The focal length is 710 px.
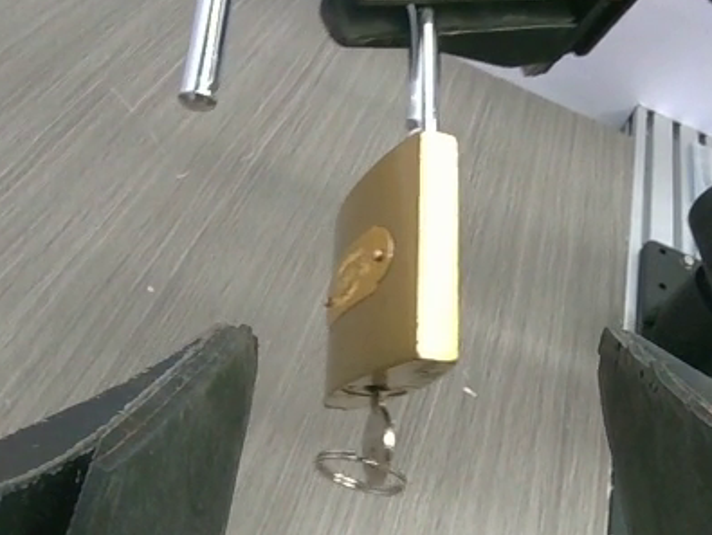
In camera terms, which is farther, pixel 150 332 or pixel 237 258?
pixel 237 258

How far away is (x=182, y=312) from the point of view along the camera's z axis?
16.21 inches

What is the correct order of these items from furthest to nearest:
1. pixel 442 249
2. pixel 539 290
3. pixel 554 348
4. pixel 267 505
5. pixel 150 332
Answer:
pixel 539 290
pixel 554 348
pixel 150 332
pixel 267 505
pixel 442 249

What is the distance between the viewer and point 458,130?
0.590m

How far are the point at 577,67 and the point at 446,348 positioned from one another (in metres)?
0.633

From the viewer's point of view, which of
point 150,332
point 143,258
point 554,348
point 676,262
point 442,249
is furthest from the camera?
point 676,262

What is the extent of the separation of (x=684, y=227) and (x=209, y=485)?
55.9 centimetres

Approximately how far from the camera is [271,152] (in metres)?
0.515

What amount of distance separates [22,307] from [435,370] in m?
0.315

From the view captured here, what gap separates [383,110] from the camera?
0.581m

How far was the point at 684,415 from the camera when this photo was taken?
96 millimetres

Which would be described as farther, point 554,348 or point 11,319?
point 554,348

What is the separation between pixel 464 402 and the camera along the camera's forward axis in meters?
0.416

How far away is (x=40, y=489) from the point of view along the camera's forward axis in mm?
73

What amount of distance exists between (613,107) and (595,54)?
63 mm

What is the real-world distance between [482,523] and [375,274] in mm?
263

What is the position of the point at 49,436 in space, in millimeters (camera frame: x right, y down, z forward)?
(-38, 21, 93)

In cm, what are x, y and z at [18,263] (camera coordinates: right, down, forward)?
(-18.2, -0.2, 40.8)

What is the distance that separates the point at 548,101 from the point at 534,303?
0.261 m

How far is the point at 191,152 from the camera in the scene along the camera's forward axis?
49.6 centimetres

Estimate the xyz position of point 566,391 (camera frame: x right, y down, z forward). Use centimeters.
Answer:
(13.4, 7.9, 43.9)

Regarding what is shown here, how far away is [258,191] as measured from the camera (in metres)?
0.487
